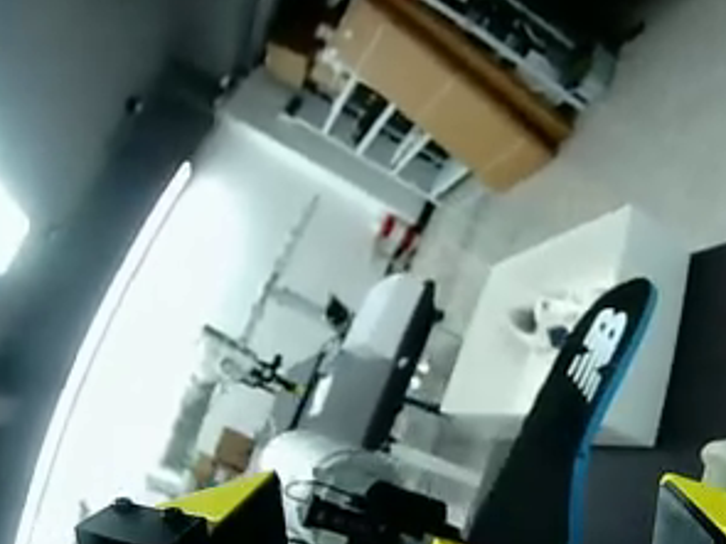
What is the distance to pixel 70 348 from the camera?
165.19 inches

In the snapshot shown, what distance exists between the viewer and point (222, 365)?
5.687 ft

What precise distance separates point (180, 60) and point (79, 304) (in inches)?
99.45

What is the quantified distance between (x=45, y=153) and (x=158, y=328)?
74.11 inches

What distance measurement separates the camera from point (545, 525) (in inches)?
7.82

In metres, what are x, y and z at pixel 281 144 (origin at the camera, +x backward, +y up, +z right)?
(-5.198, 1.295, -0.859)

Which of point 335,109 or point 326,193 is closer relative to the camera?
point 335,109

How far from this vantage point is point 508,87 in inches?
130.00

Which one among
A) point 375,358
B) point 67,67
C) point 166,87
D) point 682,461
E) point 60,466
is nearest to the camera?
point 682,461

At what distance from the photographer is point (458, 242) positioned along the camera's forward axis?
4.264 m

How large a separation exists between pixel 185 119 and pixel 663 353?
16.921ft

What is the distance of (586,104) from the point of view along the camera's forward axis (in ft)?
10.688

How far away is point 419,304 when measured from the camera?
1.888 m

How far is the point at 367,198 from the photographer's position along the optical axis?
5318 millimetres

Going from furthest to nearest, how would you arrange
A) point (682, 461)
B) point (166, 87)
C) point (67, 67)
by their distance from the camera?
point (166, 87), point (67, 67), point (682, 461)

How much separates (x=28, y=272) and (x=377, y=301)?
3819 millimetres

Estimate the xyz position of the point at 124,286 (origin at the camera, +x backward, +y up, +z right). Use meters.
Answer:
(-4.503, -0.107, -2.240)

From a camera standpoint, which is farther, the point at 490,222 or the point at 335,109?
the point at 335,109

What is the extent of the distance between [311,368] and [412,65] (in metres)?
2.097

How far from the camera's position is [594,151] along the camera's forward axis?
285.2 cm

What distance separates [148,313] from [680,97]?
4496mm

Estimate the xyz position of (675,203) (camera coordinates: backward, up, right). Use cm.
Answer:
(-193.8, 31.7, 132.3)

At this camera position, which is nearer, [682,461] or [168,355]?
[682,461]
